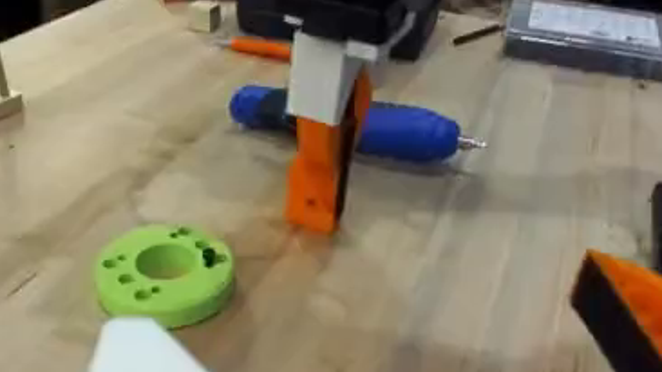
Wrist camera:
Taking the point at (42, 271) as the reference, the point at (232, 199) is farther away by 3.8 inches.
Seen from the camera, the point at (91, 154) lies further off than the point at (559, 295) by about 4.0 inches.
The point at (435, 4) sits 34.0 inches from the camera.
